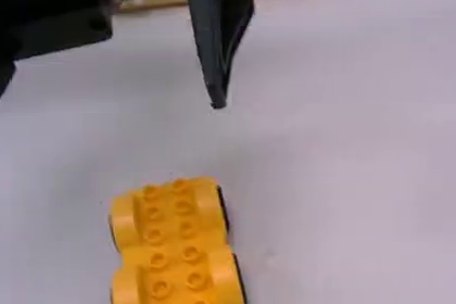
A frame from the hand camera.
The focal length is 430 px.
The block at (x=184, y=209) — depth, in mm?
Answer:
224 mm.
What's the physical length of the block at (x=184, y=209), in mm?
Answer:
57 mm.
